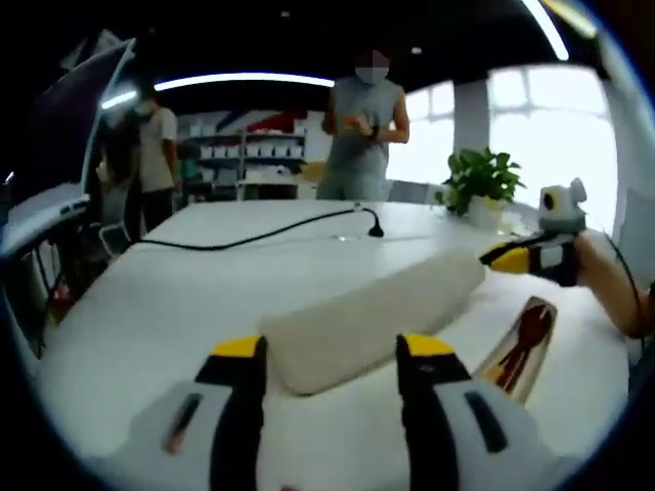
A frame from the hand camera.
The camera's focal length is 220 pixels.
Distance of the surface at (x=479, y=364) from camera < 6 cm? no
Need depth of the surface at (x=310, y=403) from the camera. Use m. 0.105 m
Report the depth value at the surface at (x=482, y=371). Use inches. 4.7 in
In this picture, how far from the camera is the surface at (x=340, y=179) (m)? 1.128 m
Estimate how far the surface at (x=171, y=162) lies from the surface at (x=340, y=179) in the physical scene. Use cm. 123.7 cm
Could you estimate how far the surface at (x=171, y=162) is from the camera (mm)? 1138 mm
